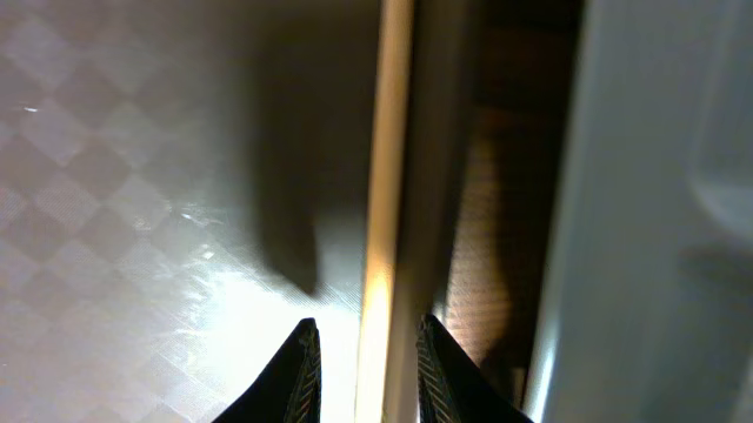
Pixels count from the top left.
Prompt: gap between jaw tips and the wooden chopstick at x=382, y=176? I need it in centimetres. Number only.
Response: 4.4

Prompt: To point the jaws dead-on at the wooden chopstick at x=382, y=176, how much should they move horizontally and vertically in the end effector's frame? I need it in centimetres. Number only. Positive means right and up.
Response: [0.3, 3.7]

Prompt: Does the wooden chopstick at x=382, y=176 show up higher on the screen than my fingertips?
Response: yes

